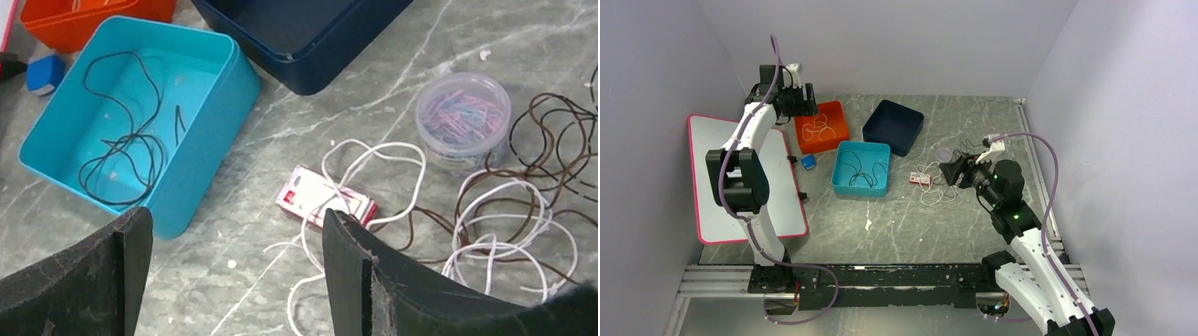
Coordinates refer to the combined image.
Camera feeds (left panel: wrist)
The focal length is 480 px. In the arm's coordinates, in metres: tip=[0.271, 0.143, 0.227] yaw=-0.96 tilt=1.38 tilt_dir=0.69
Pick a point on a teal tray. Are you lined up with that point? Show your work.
Teal tray: at (215, 157)
Where the gripper would land if lowered vertically: (365, 325)
Gap right in the image ~ -0.116 m
Gap up in the image ~ 0.150 m
Image right, in the arm's axes = (cos(yaw), sin(yaw)) = (cos(-0.96), sin(-0.96)) = (0.574, -0.819)
Image up, in the arm's axes = (-sin(yaw), cos(yaw)) = (0.819, 0.574)
Move = gap right * image right + gap up * image up = -0.116 * (0.574, -0.819) + 0.150 * (0.819, 0.574) = (0.056, 0.181) m
Goal = tip + move = (0.271, 0.143) + (0.056, 0.181) = (0.327, 0.324) m
Distance to move = sqrt(0.056**2 + 0.181**2) = 0.189 m
Lined up (within 0.02 m)? 0.189 >= 0.02, so no
